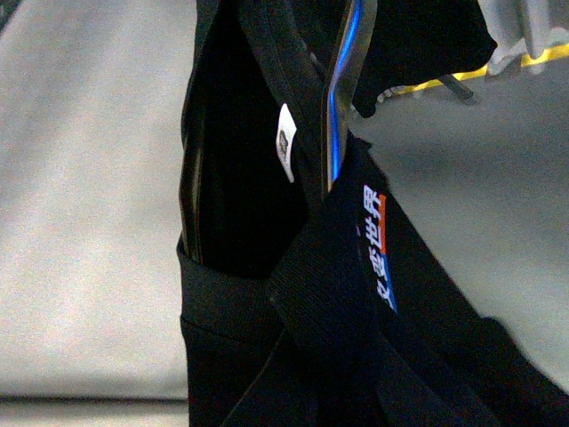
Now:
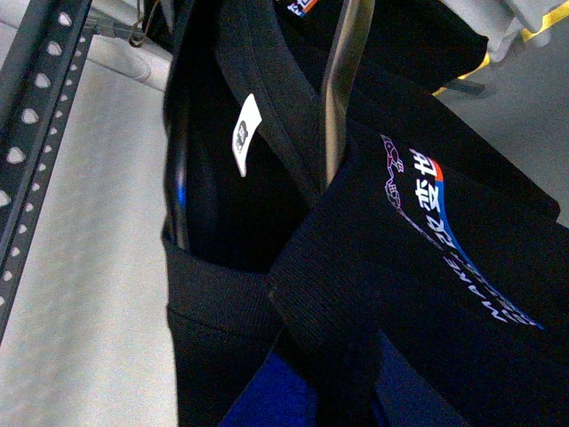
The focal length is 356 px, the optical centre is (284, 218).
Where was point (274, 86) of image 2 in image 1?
moved
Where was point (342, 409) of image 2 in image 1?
on the gripper
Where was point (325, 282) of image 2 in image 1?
on the gripper
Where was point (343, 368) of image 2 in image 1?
on the gripper
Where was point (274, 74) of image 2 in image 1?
moved
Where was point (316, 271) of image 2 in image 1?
on the gripper
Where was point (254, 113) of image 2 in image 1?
moved
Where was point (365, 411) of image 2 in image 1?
on the gripper
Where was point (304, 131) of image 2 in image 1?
moved
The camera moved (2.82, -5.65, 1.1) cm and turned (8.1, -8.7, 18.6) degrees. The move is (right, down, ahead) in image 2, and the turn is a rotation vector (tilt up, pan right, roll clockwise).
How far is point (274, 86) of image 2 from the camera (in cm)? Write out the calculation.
Match in image 1: it moved, so can't triangulate
Estimated depth ≈ 12.6 cm
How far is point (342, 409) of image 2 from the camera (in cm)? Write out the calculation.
Match in image 1: it moves with the camera, so can't triangulate
Estimated depth ≈ 6.6 cm
